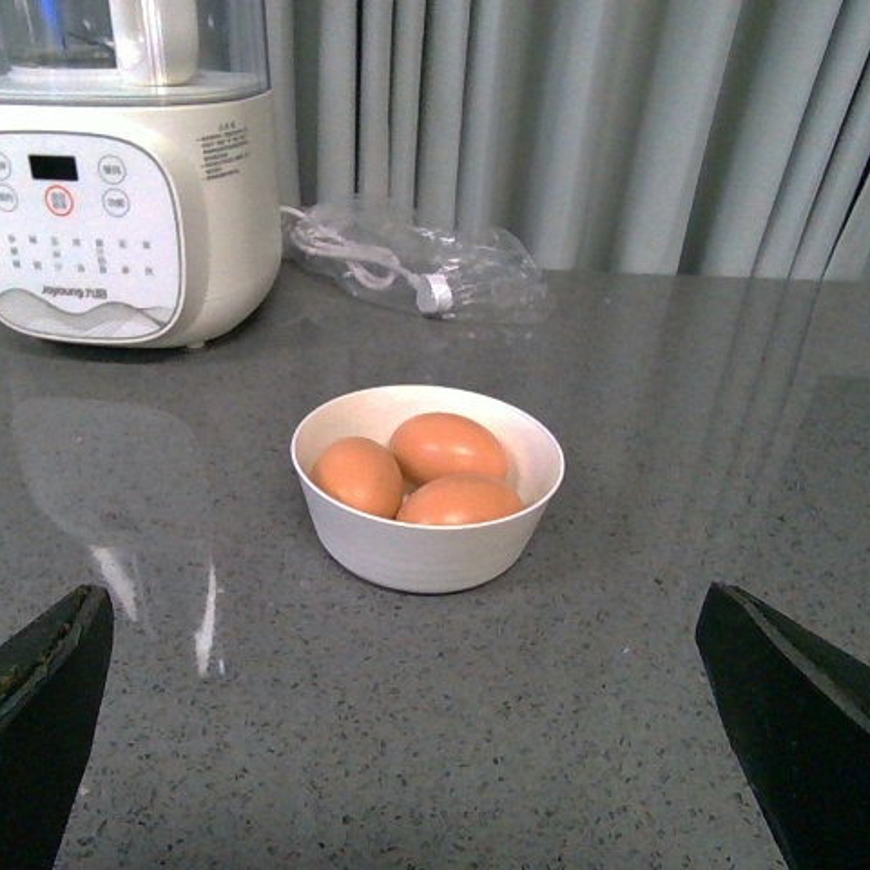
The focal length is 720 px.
How far must the end effector move forward until its tips are level with the white bowl @ (406, 557) in inches? Answer: about 5.7 inches
To get my fingers lined up with the topmost egg @ (434, 444), which way and how far do I move sideways in inches? Answer: 1.5 inches to the right
Along the gripper's pointing direction, how far is the fingertip plane from the topmost egg @ (434, 444) in inches? Answer: about 8.4 inches
From the jaws, how far left or right is the white bowl @ (406, 557) in inches? Answer: 0.8 inches to the right
